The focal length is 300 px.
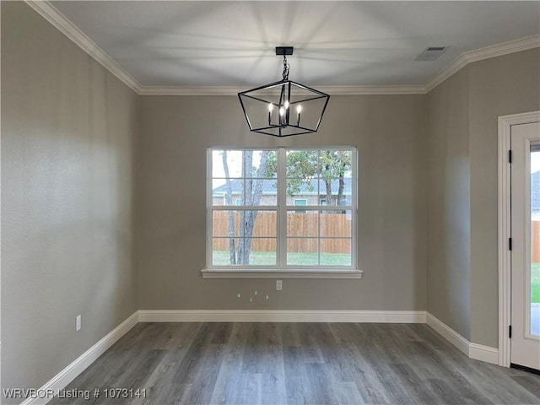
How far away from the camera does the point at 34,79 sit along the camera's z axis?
1.98m

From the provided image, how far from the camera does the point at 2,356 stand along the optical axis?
1.75 meters

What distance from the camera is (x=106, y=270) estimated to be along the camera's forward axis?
9.48 feet

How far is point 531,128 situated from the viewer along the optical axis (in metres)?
2.48

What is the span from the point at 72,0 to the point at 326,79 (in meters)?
2.35

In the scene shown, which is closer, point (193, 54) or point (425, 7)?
point (425, 7)

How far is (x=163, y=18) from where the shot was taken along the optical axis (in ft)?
7.25

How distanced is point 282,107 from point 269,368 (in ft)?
7.13

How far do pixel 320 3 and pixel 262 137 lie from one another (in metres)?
1.73

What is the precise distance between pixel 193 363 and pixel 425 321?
2683 mm

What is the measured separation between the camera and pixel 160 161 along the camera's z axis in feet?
11.8

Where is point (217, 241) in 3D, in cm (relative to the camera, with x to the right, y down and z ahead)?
(-66, 49, 368)

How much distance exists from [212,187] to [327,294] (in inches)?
75.8

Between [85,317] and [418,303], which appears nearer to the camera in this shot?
[85,317]

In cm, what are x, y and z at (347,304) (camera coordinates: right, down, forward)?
(93, 122, 356)

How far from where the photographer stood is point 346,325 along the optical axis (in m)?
3.45

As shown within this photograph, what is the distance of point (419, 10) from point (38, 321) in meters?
3.43

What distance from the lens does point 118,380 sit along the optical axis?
7.72 feet

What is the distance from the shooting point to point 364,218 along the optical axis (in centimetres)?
356

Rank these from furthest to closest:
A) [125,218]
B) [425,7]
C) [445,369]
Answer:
[125,218] → [445,369] → [425,7]

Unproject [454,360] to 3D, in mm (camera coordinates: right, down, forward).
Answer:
(1670, 1433, 2682)

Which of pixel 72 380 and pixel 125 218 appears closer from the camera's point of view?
pixel 72 380

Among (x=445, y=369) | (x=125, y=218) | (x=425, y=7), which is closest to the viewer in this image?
(x=425, y=7)
